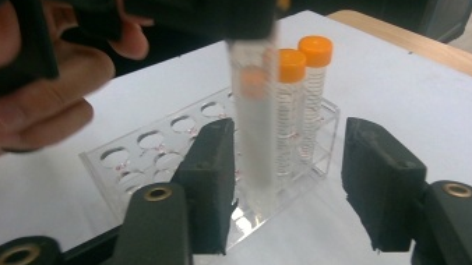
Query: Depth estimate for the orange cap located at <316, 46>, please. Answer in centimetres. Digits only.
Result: 17.6
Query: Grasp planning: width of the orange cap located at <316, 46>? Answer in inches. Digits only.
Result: 0.6
